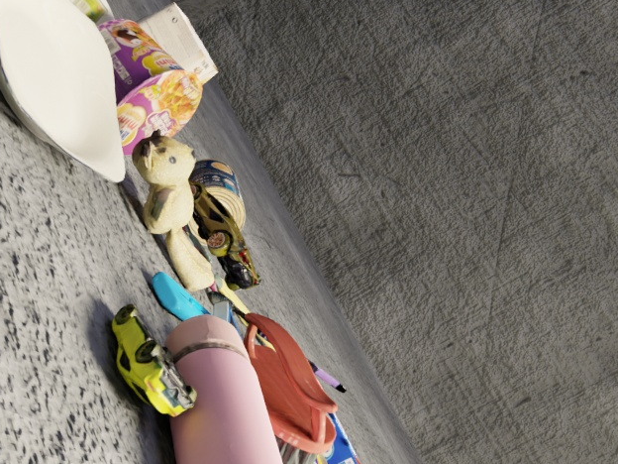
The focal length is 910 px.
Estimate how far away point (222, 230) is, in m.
0.943
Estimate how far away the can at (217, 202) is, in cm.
109.5
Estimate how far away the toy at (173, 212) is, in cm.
87.2
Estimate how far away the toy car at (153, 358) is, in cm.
58.3
